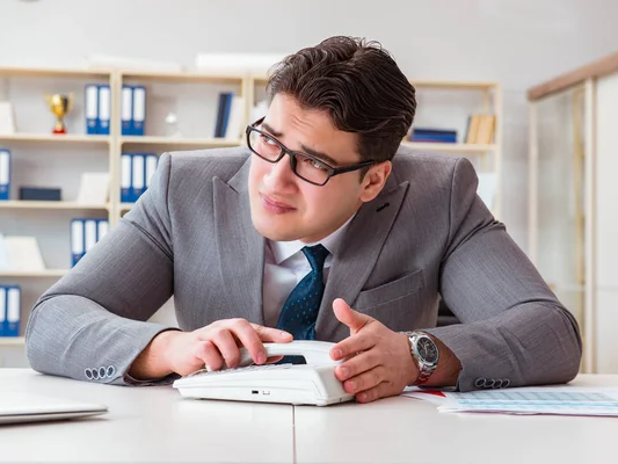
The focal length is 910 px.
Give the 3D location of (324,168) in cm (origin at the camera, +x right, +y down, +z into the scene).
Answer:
(3, -11, 162)

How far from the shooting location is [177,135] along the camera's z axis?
17.6 ft

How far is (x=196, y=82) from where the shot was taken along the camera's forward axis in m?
5.55

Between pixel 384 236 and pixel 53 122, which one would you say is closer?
pixel 384 236

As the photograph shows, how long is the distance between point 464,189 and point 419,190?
3.9 inches

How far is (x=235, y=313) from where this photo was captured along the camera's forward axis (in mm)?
1815

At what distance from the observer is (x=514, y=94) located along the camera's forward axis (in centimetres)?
574

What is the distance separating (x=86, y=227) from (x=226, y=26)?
1490 mm

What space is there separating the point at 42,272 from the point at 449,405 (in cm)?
424

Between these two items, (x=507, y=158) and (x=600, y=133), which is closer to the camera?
(x=600, y=133)

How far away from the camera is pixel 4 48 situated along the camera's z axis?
543 cm

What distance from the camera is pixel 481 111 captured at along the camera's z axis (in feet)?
18.8

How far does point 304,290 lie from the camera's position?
1770 millimetres

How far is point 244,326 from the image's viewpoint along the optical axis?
134 centimetres

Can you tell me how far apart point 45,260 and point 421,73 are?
2.55m

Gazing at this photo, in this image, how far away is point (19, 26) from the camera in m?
5.45

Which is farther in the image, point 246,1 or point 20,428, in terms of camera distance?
point 246,1

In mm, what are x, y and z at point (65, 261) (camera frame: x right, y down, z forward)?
(-1465, 178, 5478)

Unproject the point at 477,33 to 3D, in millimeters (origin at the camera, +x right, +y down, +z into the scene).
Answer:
(1047, -1238, 5681)

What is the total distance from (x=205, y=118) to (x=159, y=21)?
2.12 ft

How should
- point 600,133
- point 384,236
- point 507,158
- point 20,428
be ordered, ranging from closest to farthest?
point 20,428 → point 384,236 → point 600,133 → point 507,158

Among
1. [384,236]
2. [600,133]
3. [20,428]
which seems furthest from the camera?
[600,133]

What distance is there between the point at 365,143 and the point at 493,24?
431 centimetres
